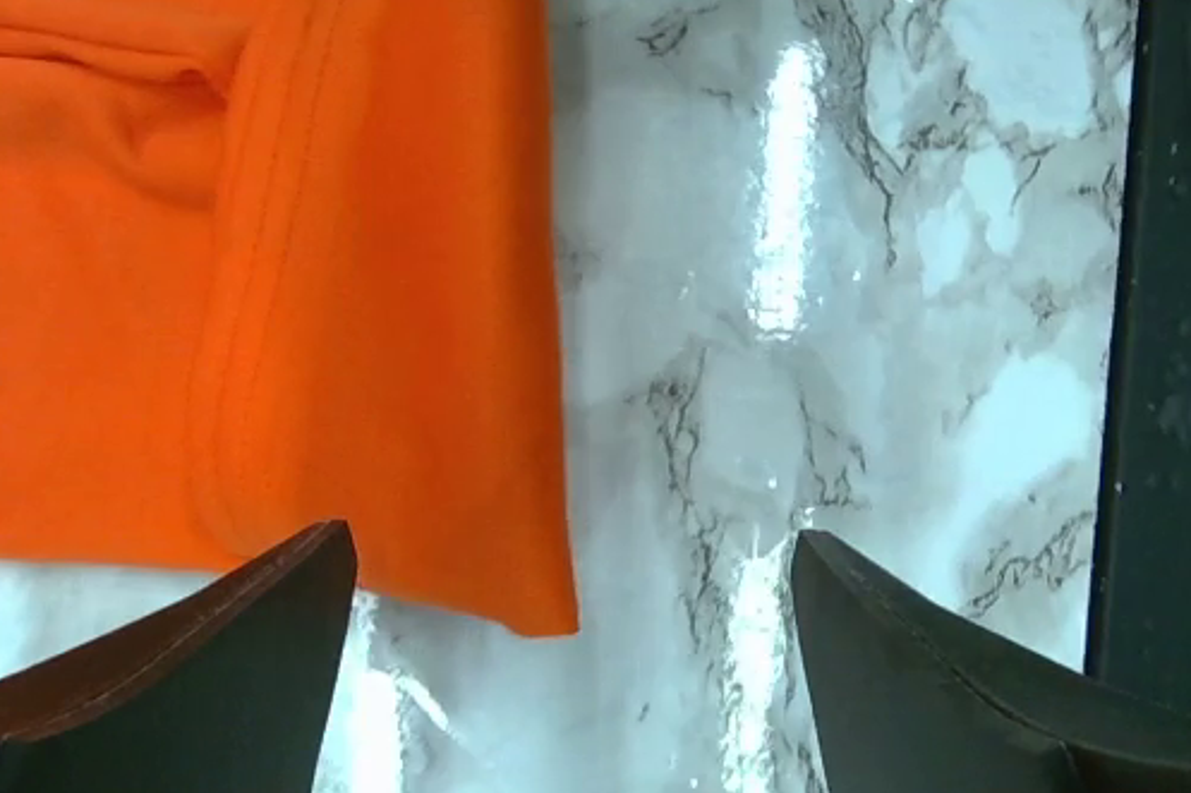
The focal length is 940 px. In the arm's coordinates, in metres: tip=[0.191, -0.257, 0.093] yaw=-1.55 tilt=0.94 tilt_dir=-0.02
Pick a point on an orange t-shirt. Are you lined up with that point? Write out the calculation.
Orange t-shirt: pixel (195, 267)
Going straight down, the gripper lands at: (565, 543)
Offset right in the picture: about -0.085 m
Offset up in the picture: about 0.063 m
Picture right, in the arm's axes = (cos(yaw), sin(yaw)) = (cos(-1.55), sin(-1.55)) = (0.021, -1.000)
Picture up, in the arm's axes = (-sin(yaw), cos(yaw)) = (1.000, 0.021)
Move = offset right * picture right + offset up * picture up = -0.085 * (0.021, -1.000) + 0.063 * (1.000, 0.021) = (0.061, 0.086) m
Target = tip + move = (0.191, -0.257) + (0.061, 0.086) = (0.252, -0.171) m
Distance to move = sqrt(0.061^2 + 0.086^2) = 0.105 m
Lined up (within 0.02 m)? 0.105 >= 0.02, so no
